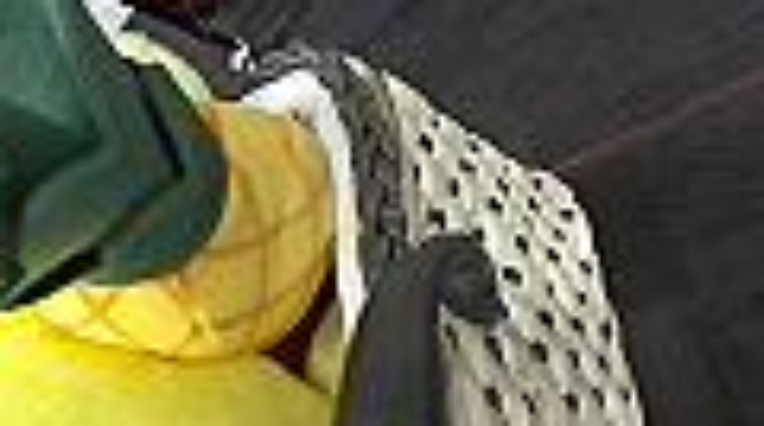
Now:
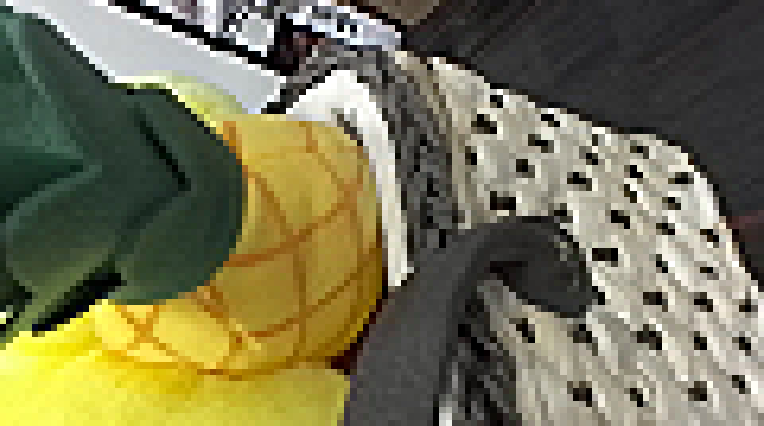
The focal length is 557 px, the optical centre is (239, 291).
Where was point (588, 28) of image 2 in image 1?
out of view
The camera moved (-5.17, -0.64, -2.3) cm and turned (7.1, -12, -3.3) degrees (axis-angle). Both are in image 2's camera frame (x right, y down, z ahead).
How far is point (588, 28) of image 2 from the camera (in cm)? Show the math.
Same point in image 1: out of view, so can't triangulate
Depth by eye ~ 101.7 cm
